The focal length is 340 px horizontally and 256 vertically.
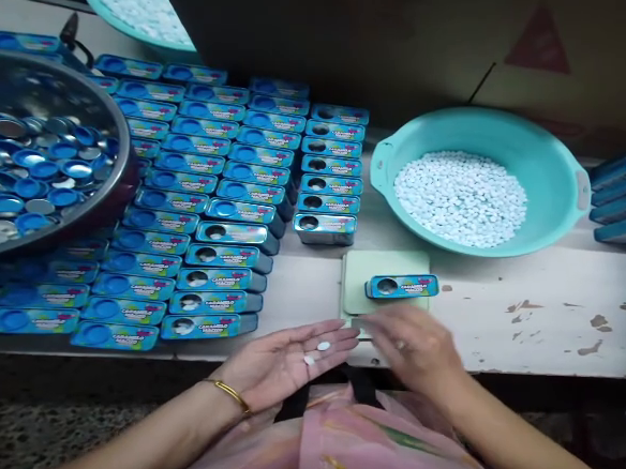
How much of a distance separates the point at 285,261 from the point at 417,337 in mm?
322

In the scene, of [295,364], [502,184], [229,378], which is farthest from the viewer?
[502,184]

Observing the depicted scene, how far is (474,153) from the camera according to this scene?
574 mm

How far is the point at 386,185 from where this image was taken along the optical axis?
0.458 m

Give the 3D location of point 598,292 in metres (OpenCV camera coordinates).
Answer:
(0.503, 0.138, 0.496)

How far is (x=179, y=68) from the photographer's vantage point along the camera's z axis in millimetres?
560

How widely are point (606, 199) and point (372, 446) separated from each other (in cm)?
63.8

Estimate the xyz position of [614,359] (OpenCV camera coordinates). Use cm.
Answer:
(50.2, 28.2, 45.5)

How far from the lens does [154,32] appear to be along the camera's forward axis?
1.851 ft

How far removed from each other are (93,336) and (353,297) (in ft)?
1.001

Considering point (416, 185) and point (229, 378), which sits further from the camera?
point (416, 185)

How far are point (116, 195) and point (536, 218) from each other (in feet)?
1.961

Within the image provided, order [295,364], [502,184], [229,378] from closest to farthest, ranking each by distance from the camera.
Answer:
1. [229,378]
2. [295,364]
3. [502,184]

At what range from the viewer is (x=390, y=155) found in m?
0.475

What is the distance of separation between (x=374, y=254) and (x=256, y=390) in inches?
11.09

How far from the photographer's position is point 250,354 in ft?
1.033

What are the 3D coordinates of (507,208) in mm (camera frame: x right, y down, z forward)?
(339, -63, 538)

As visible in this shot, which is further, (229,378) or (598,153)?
(598,153)

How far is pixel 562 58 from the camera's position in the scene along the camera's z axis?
1.199 ft

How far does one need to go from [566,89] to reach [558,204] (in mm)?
217

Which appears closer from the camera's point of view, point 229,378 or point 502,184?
point 229,378

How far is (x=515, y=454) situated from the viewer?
227mm

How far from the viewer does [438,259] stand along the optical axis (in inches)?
20.56
